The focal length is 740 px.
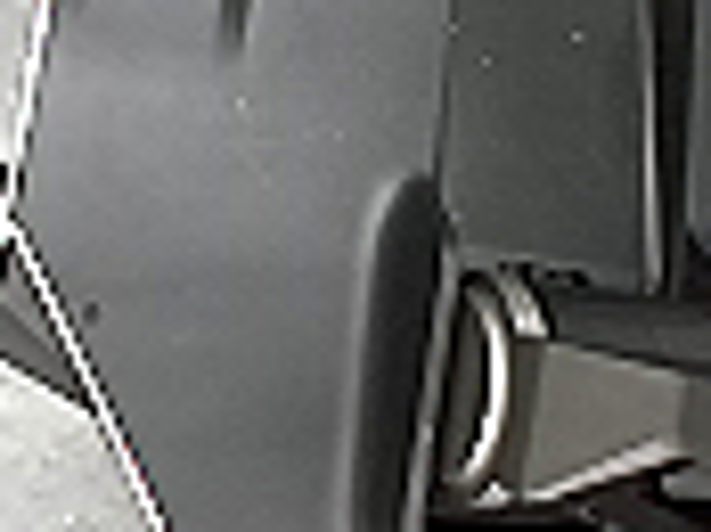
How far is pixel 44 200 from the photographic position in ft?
1.259

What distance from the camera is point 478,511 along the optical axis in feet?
1.498

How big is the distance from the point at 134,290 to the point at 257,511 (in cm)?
13.1

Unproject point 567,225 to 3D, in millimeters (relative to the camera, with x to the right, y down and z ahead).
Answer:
(149, -29, 510)

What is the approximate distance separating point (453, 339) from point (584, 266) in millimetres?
165

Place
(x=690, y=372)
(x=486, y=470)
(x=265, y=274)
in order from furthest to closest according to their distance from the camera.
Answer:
1. (x=265, y=274)
2. (x=486, y=470)
3. (x=690, y=372)

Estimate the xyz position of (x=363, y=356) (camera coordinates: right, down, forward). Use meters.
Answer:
(0.005, 0.050, 0.411)

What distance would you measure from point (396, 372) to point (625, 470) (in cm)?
14.0

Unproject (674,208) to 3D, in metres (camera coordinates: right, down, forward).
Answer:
(0.227, -0.041, 0.513)

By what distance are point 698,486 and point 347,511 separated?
7.04 inches

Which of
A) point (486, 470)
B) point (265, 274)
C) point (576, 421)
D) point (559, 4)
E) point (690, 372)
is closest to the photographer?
point (690, 372)

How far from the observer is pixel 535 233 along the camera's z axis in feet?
1.637

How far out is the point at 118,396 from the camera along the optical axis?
0.384 m

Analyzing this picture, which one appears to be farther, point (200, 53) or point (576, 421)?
point (200, 53)

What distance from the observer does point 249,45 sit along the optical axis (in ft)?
1.362

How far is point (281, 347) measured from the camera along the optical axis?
40.4 cm

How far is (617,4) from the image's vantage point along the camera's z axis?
548mm

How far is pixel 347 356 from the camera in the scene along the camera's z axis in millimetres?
410

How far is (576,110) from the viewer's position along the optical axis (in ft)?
1.719

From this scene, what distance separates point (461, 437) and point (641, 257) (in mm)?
233

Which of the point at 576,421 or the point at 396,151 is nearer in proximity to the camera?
the point at 576,421

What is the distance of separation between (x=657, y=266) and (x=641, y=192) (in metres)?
0.057

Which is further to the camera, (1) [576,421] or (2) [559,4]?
(2) [559,4]
